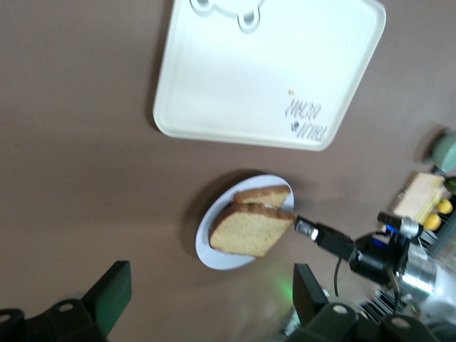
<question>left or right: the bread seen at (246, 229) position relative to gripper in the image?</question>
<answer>right</answer>
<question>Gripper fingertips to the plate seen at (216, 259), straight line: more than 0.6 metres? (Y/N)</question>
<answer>N</answer>
